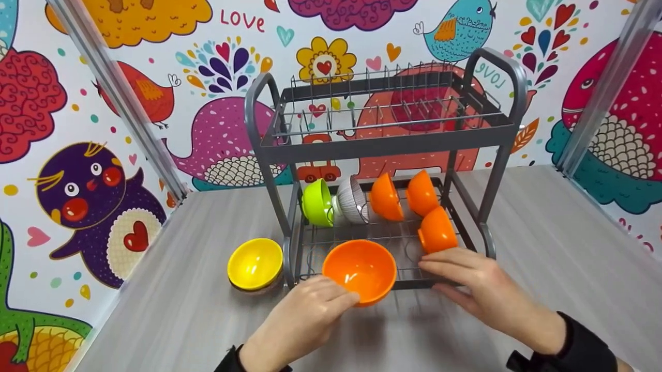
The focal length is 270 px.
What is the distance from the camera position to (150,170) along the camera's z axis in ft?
2.62

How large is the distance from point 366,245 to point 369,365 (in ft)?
0.65

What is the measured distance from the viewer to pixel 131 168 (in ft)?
2.41

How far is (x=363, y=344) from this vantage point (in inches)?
18.53

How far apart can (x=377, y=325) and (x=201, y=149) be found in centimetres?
67.3

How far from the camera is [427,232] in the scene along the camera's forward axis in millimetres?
494

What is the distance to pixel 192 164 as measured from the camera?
0.84 metres

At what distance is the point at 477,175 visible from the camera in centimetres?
79.9

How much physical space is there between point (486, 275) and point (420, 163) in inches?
20.68

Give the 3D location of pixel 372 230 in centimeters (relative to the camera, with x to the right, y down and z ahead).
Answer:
(10.1, 12.0, 65.8)

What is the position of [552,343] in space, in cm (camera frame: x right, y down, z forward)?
(25.3, 18.5, 30.7)

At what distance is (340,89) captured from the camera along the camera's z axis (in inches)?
27.36

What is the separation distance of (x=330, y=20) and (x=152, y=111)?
0.54 m

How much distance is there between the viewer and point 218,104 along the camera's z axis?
28.56 inches

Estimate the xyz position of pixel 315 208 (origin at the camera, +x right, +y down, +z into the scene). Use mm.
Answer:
(-34, 58, 568)

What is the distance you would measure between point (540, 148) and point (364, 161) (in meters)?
0.51

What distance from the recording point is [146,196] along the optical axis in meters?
0.78
